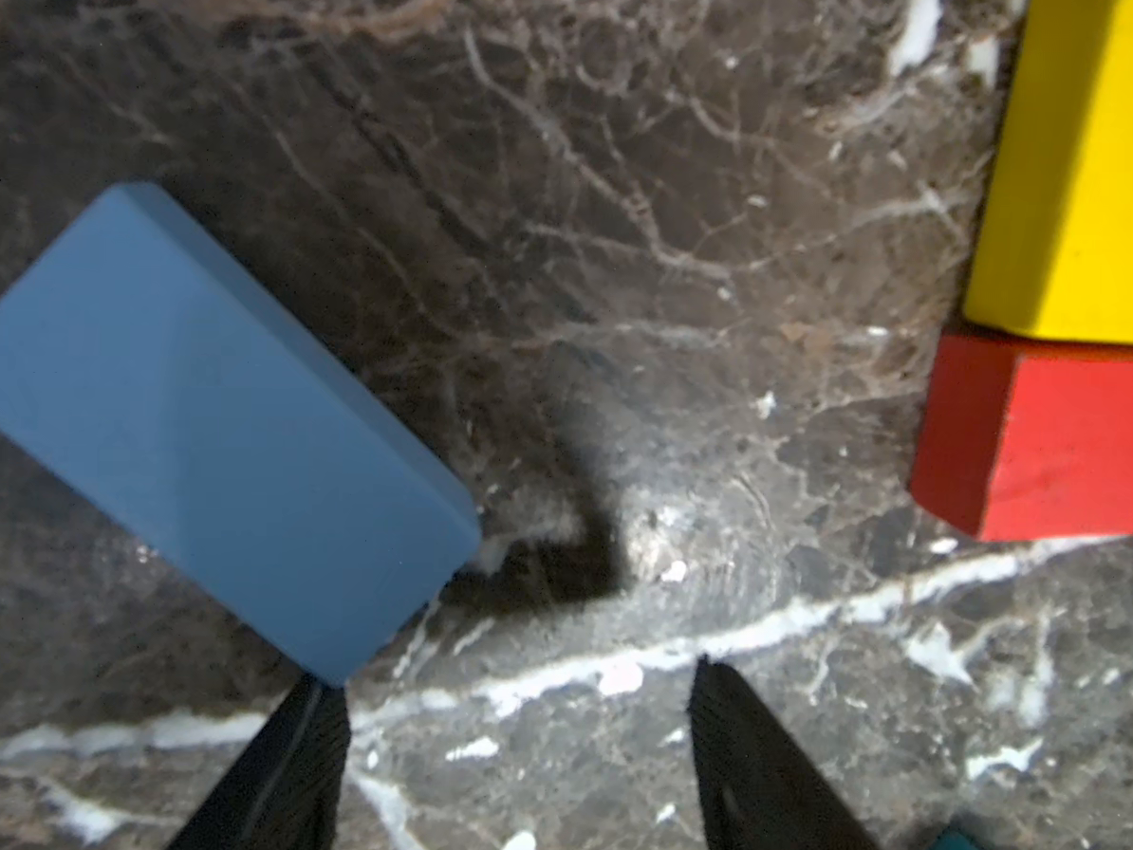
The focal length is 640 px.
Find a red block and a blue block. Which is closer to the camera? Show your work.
Red block: at (1071, 436), depth ≈ 10.1 cm
Blue block: at (136, 361), depth ≈ 7.3 cm
Compare the depths: 7.3 < 10.1
Closer: blue block
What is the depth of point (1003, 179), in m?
0.103
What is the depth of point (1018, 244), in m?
0.100
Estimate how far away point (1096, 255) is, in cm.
9.6
